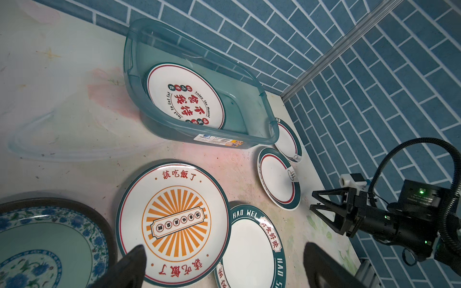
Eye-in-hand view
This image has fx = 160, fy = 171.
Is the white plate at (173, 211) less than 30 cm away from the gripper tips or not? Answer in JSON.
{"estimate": true}
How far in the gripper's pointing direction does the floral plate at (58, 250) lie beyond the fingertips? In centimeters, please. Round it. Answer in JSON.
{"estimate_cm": 6}
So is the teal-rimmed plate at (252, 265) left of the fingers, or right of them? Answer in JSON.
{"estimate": "right"}
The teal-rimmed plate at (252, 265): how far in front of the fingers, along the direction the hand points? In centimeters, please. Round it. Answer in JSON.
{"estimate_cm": 13}
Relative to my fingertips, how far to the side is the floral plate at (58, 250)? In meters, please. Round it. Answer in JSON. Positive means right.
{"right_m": -0.19}
